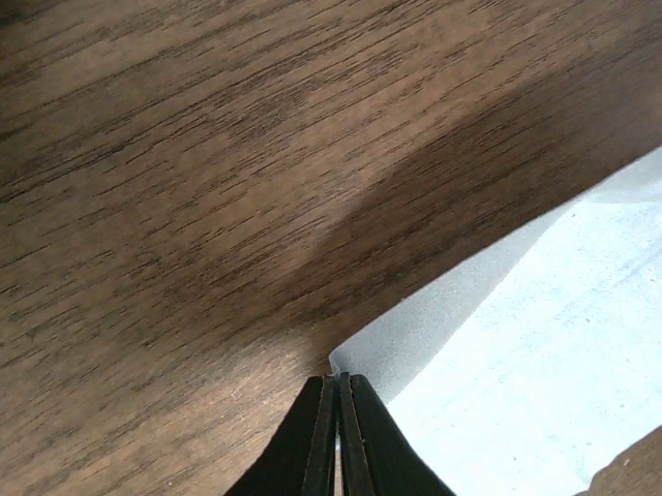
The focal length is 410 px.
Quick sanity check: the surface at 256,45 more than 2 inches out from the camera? yes
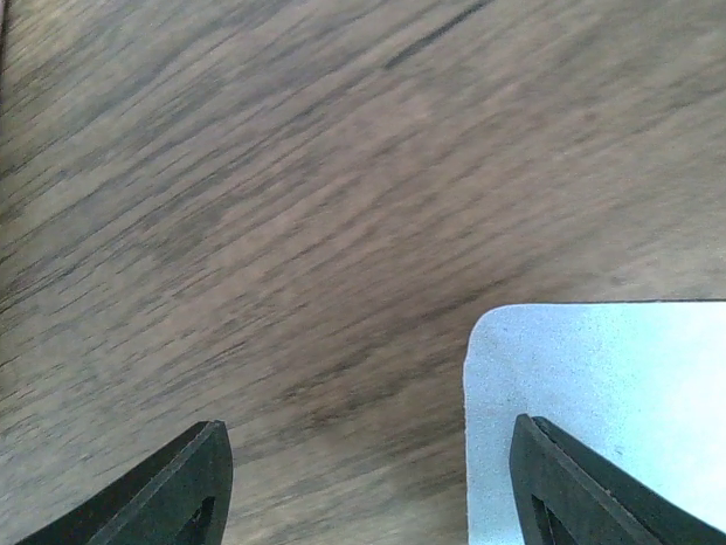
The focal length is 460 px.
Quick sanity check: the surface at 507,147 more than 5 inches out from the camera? no
